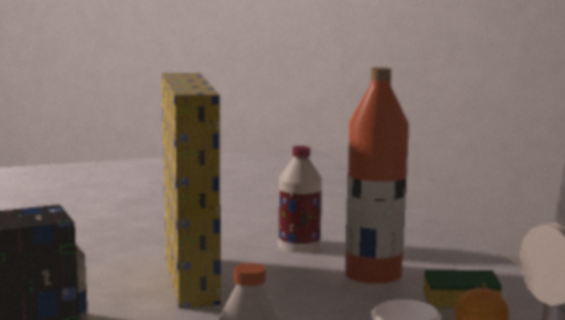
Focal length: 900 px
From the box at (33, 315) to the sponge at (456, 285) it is 0.571m.
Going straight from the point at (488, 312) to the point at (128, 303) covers 0.486m.
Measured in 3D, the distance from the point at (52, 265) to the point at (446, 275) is 0.575m.
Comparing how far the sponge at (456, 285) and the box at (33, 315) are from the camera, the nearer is the box.
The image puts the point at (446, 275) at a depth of 1.247m.
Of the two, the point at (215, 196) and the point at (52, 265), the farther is the point at (215, 196).
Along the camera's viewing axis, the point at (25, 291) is 0.888m out.
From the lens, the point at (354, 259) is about 1.313m away.
